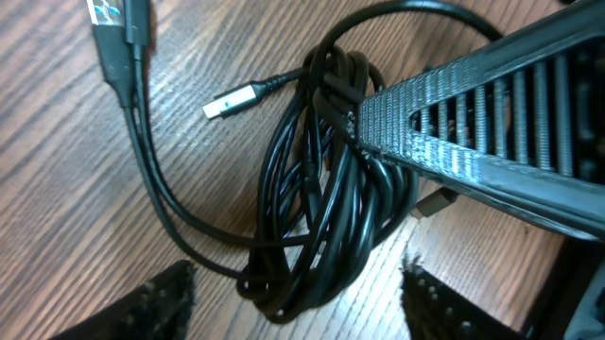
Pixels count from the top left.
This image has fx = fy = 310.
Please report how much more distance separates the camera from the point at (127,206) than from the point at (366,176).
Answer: 0.050 meters
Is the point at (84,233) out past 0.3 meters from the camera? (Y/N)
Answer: N
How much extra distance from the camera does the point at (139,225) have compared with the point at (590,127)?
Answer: 0.078 meters
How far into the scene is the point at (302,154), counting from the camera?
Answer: 0.153 meters
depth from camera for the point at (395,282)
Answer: 0.199 meters
